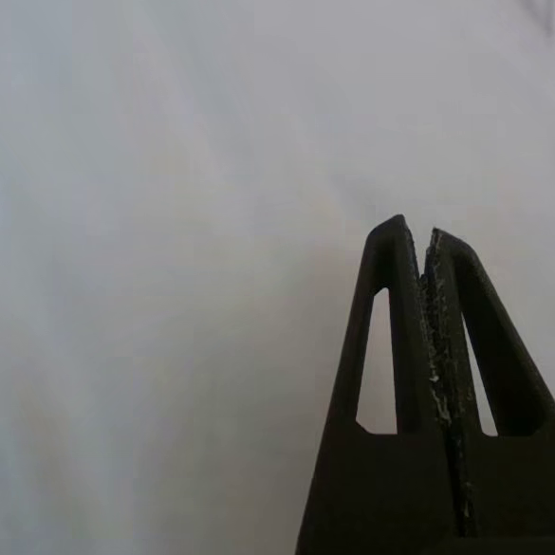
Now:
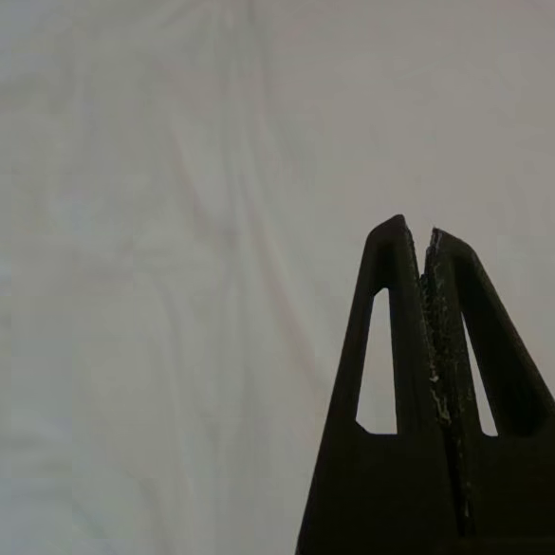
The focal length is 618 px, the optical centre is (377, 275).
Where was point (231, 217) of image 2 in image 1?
out of view
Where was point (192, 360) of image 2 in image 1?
out of view
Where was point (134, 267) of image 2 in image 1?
out of view
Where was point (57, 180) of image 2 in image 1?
out of view
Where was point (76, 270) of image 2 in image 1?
out of view
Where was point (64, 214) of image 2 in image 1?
out of view
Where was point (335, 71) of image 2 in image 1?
out of view
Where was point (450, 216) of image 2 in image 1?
out of view
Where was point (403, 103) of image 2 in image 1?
out of view
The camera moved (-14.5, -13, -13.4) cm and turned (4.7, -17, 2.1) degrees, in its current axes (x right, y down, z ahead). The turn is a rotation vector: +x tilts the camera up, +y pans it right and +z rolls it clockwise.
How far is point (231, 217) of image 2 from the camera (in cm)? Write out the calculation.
Same point in image 1: out of view, so can't triangulate
Depth ≈ 47.4 cm
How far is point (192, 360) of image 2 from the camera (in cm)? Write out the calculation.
Same point in image 1: out of view, so can't triangulate
Depth ≈ 41.3 cm
